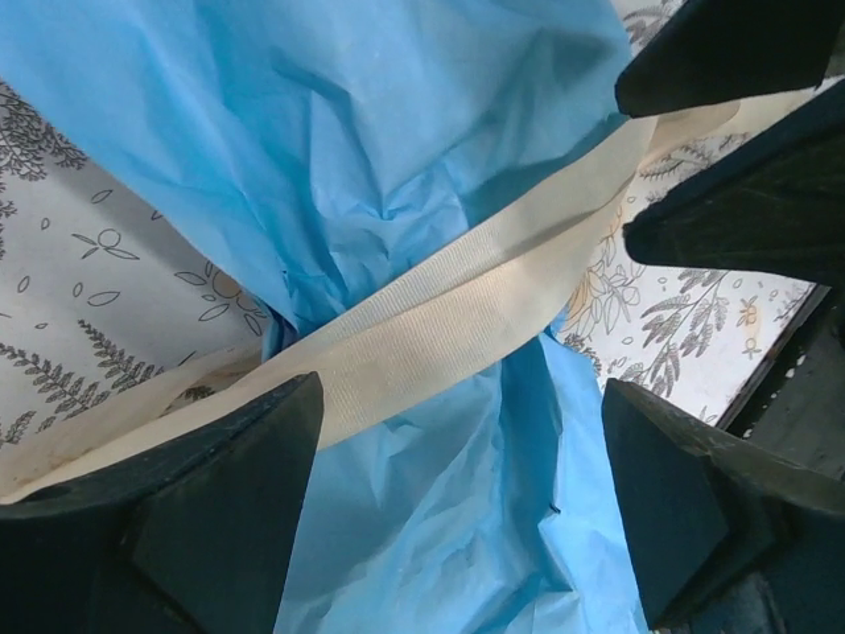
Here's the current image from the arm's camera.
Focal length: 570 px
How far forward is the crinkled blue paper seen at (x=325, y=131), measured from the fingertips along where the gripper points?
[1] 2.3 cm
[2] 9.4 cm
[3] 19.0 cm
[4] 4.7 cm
[4]
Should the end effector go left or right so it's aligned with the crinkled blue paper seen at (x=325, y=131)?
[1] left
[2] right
[1]
